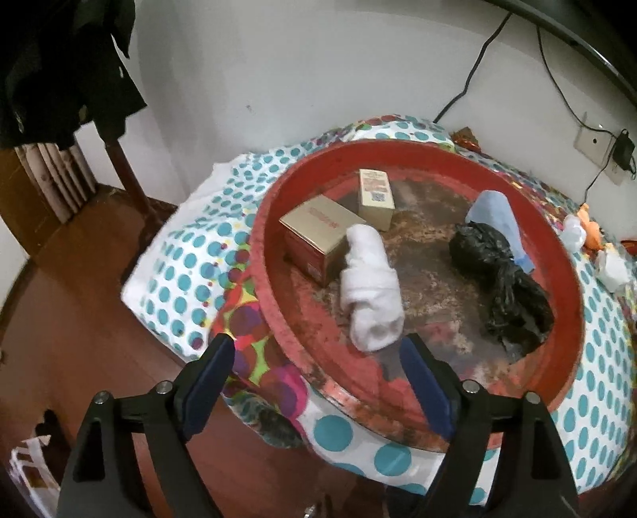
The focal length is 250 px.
Where along the depth axis is the spot at pixel <118, 222>, counting from the camera? (in cm) Just the number.
=> 120.0
When you look at this picture and think about how far things are from the camera, which would you say is nearer, the spot at pixel <151, 290> or the spot at pixel <205, 363>?
=> spot at pixel <205, 363>
Range to the spot at pixel <357, 175>? (in cm) Just the number.
=> 27.8
I need to know if the spot at pixel <499, 210> is closer than 30 centimetres to the camera.
=> yes
